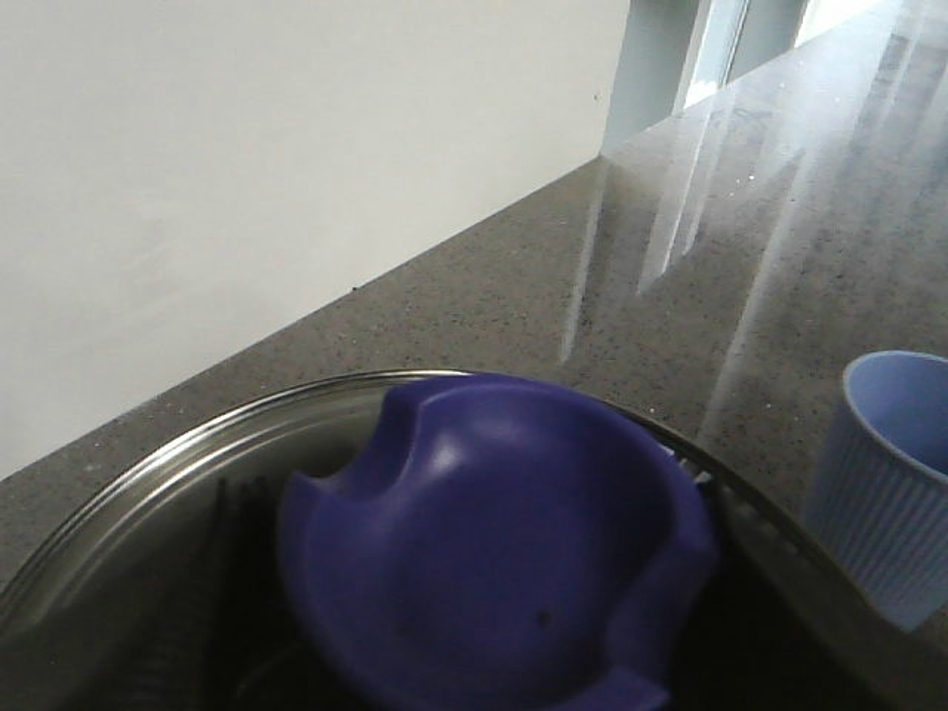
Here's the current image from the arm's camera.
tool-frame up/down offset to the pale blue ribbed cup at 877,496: Down: 0.086 metres.
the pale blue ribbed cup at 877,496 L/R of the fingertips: Right.
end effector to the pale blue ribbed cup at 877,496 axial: 0.138 metres.
